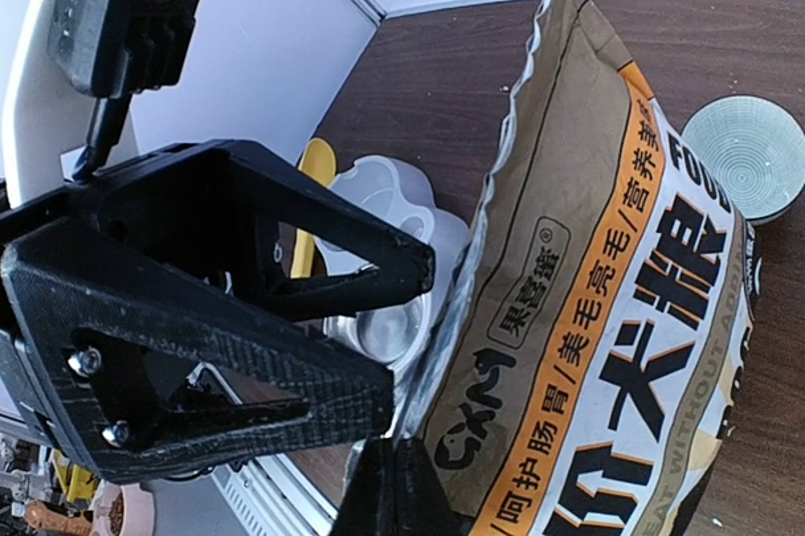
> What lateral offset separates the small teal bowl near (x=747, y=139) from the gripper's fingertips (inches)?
For the small teal bowl near (x=747, y=139): 11.5 inches to the right.
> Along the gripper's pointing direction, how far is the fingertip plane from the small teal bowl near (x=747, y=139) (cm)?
About 22.2 centimeters along the axis.
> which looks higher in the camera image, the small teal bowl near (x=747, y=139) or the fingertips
The small teal bowl near (x=747, y=139) is higher in the camera image.
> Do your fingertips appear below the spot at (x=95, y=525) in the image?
No.
